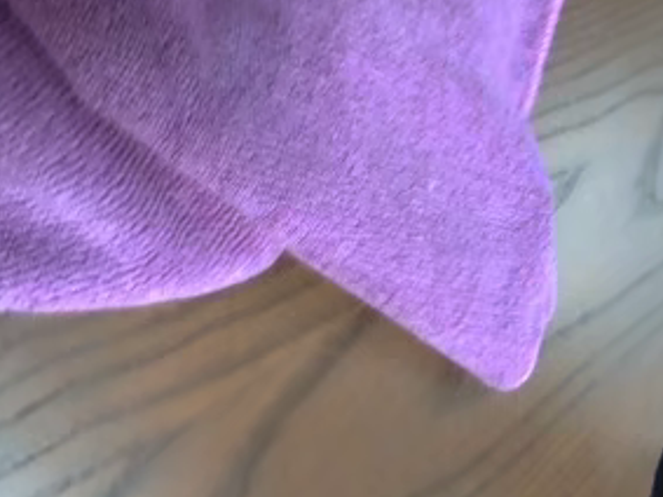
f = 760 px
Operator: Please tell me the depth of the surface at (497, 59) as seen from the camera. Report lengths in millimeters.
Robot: 247
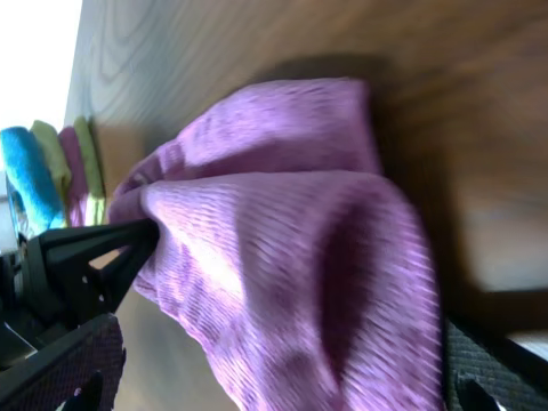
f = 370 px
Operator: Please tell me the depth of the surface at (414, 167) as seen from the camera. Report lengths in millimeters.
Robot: 94
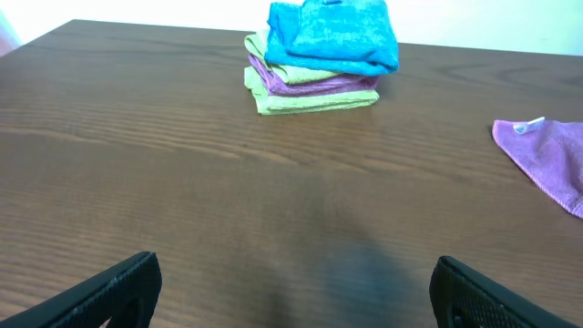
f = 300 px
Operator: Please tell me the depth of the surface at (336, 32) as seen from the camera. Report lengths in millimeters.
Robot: 332
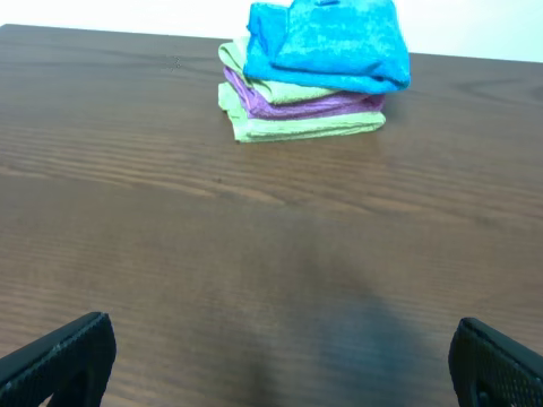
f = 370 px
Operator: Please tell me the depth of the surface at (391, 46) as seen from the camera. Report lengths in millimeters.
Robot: 326
